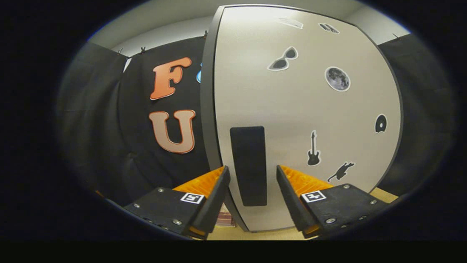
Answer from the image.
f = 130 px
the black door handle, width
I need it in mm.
41

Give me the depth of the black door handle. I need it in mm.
155

